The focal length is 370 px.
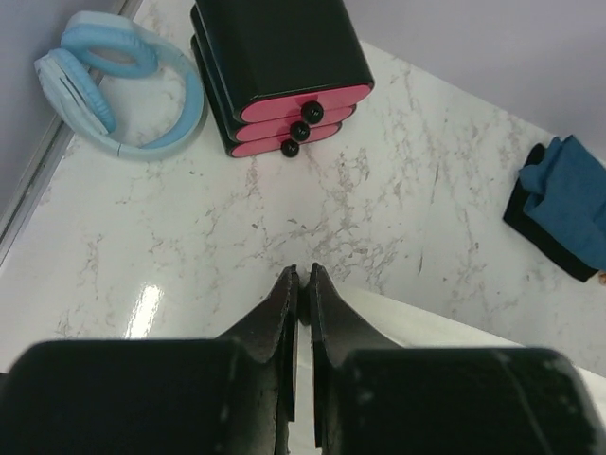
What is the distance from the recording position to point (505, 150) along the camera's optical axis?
30.19 inches

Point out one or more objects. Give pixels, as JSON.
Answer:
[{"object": "cloth", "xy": [426, 327]}, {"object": "pale blue padded ring", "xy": [135, 67]}]

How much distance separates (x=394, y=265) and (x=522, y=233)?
28.8cm

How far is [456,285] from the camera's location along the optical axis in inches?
26.18

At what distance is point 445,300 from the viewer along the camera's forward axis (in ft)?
2.139

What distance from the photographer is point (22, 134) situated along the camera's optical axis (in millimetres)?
492

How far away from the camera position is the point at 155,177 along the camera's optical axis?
1.812 ft

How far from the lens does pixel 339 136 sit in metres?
0.658

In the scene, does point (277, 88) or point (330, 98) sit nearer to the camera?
point (277, 88)

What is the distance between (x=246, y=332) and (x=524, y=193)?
78.0 cm

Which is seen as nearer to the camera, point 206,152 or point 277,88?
point 277,88

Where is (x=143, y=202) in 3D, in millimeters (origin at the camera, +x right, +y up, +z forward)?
(-241, 39, 539)

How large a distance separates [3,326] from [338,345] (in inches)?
22.01

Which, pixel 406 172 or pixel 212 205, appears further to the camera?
pixel 406 172

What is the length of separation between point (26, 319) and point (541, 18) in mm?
866

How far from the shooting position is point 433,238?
0.671 metres

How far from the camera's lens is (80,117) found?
464 mm

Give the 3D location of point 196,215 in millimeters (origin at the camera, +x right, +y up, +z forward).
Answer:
(-169, 20, 558)
